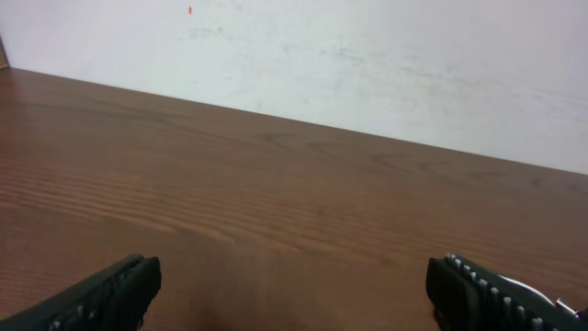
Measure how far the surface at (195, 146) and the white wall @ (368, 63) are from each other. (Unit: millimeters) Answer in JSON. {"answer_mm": 338}
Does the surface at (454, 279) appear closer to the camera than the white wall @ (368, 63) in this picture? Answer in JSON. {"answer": true}
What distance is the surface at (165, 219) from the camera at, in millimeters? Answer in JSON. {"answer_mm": 321}
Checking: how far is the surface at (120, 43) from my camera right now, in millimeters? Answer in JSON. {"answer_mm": 539}
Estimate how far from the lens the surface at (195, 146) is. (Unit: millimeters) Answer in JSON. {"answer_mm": 456}
